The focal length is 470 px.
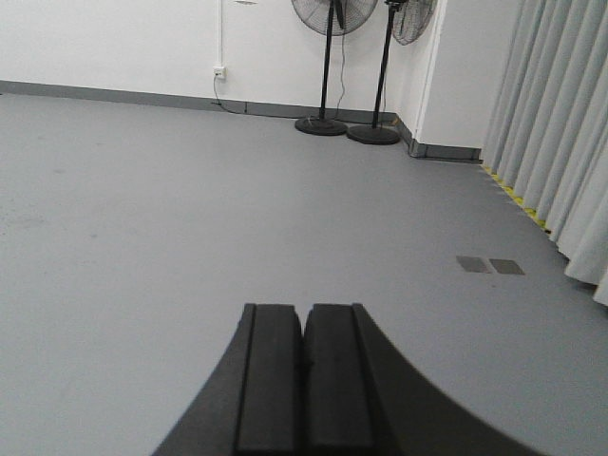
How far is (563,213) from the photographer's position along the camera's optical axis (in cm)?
205.7

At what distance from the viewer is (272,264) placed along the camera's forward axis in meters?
1.830

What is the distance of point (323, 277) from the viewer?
1.779 meters

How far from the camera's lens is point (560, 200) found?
2.135 m

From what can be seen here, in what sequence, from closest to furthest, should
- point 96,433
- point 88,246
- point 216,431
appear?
point 216,431 < point 96,433 < point 88,246

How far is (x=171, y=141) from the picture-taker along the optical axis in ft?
10.037

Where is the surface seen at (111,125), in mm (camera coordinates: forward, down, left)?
(3241, -601, 1324)

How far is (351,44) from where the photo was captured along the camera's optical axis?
11.595 feet

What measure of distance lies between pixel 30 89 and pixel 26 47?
0.328m

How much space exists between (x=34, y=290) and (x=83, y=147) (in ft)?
4.765

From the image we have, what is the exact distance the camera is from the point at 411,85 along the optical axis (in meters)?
3.362

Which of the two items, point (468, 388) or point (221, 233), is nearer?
point (468, 388)

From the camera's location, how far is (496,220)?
236.6 centimetres

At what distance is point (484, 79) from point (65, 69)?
3100mm

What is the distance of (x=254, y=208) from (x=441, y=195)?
105.1 cm

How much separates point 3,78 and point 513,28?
3733mm

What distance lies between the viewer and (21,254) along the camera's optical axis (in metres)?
1.753

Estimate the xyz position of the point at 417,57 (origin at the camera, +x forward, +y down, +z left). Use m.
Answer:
(3.255, -1.075, -0.772)

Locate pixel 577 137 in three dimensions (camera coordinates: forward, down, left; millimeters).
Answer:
(2096, -337, -1196)

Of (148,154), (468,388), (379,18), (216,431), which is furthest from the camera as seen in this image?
(379,18)

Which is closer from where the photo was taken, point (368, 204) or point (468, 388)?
point (468, 388)

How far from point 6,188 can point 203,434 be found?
2562mm

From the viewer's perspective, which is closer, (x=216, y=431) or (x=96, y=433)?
(x=216, y=431)
